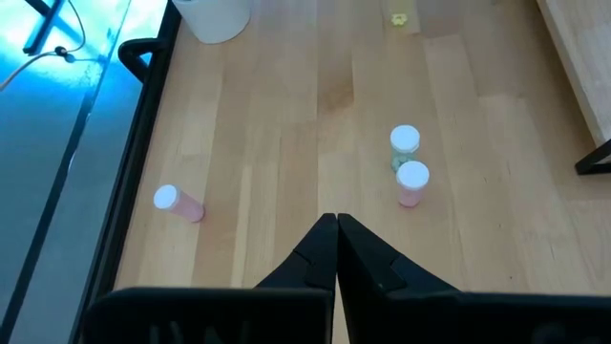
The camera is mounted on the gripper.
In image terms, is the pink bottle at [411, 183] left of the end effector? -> No.
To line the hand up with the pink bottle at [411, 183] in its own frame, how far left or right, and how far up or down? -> Right by 7.9 cm, then down by 4.3 cm.
